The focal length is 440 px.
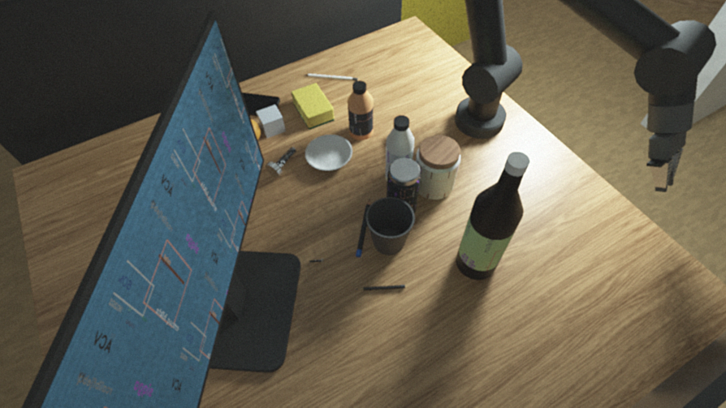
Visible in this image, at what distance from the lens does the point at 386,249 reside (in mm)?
813

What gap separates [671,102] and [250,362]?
82.5cm

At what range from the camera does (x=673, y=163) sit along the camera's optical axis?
0.80 meters

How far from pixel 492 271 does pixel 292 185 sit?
447 mm

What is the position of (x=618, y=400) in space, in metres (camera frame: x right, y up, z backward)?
(0.403, -0.310, -0.688)

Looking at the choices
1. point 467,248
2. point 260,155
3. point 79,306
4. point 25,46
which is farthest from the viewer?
point 25,46

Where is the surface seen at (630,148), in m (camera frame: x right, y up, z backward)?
(1.281, 0.268, -2.086)

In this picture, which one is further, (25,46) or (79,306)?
(25,46)

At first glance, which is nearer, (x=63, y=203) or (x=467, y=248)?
(x=467, y=248)

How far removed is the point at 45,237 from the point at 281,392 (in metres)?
0.59

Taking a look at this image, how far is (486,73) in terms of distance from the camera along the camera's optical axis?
0.87 m

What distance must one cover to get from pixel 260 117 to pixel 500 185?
1.962ft

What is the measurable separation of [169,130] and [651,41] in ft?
2.41

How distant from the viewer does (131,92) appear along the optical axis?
1.09 meters

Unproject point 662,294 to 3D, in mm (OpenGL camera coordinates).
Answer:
(539, -162, -785)

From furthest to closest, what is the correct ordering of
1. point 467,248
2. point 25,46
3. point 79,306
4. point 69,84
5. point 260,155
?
point 69,84 → point 25,46 → point 260,155 → point 467,248 → point 79,306

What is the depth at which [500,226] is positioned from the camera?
65.4 centimetres

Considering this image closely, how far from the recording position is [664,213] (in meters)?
1.87

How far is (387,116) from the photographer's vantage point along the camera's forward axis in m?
1.05

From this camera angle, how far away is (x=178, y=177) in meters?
0.50

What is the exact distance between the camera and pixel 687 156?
6.715 feet

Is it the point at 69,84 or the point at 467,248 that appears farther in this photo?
the point at 69,84

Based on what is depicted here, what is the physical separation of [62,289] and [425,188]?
2.358 feet
